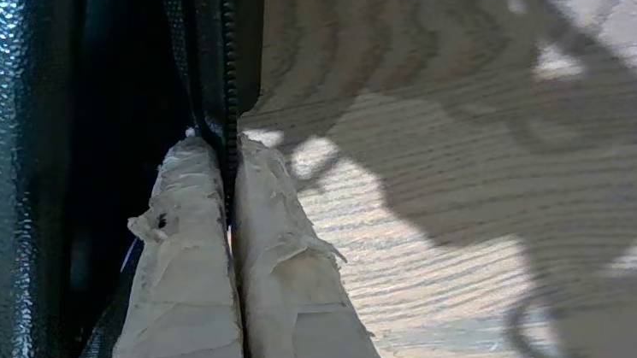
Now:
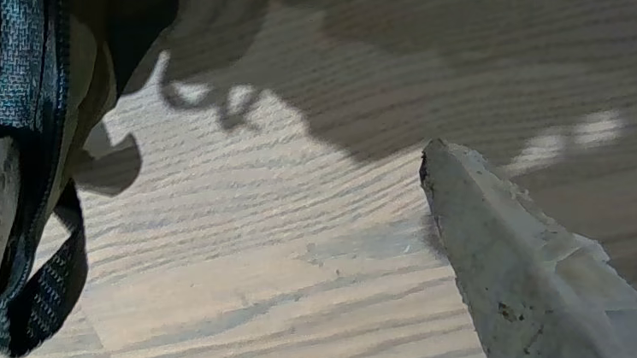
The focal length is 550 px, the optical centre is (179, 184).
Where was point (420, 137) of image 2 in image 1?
[522, 232]
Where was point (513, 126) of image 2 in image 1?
[631, 231]
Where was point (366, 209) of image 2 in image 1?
[452, 302]
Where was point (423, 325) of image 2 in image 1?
out of view
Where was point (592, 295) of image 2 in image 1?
on the gripper
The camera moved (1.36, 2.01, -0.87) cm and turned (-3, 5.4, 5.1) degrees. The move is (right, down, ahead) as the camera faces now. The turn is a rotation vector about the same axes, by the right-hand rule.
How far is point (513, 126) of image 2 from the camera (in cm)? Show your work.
In image 1: (631, 231)
Lens distortion: too large to triangulate
Depth ~ 27.1 cm
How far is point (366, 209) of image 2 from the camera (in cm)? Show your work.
In image 1: (452, 302)
Lens distortion: small
Without the rotation = (452, 302) rotated by (3, -5.4, -5.1) degrees = (396, 247)
Disparity in y = 247 - 209 = 38 px
Pixels from centre = 247 - 184 = 63 px
Depth = (focal length * move down - pixels from centre * move ahead) / disparity = (550 * 2.01 - 63 * (-0.87)) / 38 = (1105.5 - (-54.81)) / 38 = 1160.31 / 38 = 30.5 cm
